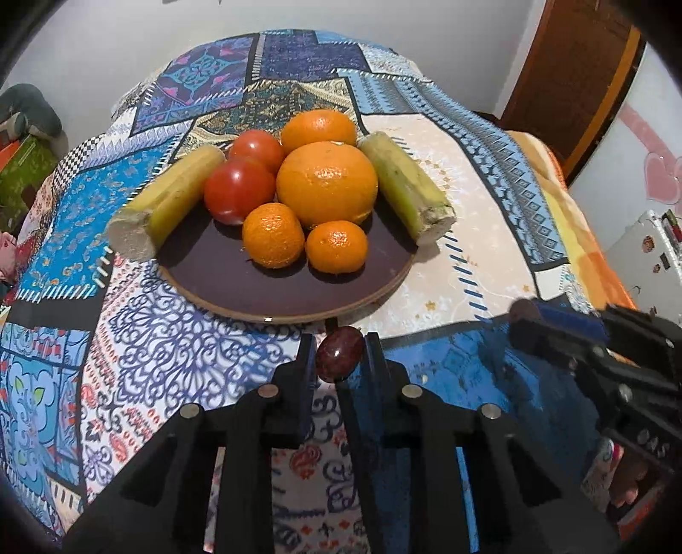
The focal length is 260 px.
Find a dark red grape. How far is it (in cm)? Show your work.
Location: (340, 353)
Edge pixels: (321, 379), (357, 328)
Size in pixels = sqrt((357 - 321)^2 + (379 - 328)^2) = 62 px
Actual size ≈ 3.0 cm
Distance from the camera = focal length * actual size / size in pixels = 260 * 3.0 / 62 = 12.6 cm
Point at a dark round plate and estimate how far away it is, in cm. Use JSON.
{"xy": [239, 286], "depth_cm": 14.1}
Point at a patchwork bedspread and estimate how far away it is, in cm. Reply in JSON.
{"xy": [128, 341], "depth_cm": 11.8}
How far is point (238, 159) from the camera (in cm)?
14.6
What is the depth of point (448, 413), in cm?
6.7
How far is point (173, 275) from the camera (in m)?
0.124
